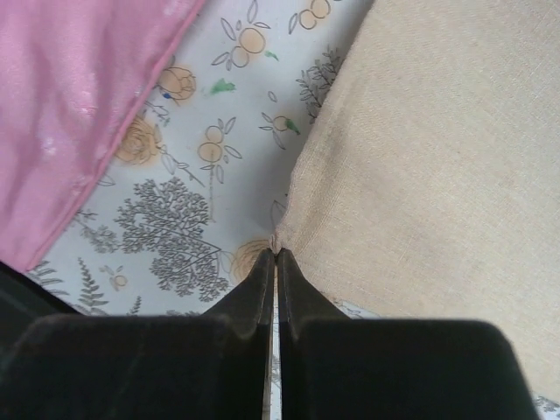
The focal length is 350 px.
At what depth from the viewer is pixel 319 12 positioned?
16.7cm

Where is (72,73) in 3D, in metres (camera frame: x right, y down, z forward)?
(-0.101, -0.069, 0.166)

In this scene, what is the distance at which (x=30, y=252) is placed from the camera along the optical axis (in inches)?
7.83

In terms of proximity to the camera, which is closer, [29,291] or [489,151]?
[489,151]

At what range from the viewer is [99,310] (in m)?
0.223

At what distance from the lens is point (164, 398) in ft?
0.099

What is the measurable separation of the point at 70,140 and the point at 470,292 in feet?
0.828

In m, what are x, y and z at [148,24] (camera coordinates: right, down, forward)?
(-0.058, -0.083, 0.149)

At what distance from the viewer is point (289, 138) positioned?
0.188m

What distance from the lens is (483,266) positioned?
215 mm

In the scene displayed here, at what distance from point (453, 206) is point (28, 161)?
0.239 metres

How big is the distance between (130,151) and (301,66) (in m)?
0.103

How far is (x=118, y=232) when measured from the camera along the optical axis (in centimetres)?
20.5

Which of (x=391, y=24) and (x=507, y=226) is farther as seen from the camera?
(x=507, y=226)

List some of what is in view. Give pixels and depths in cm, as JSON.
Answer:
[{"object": "napkin", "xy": [420, 175], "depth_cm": 19.4}]

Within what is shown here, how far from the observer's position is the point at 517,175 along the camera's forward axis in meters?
0.198
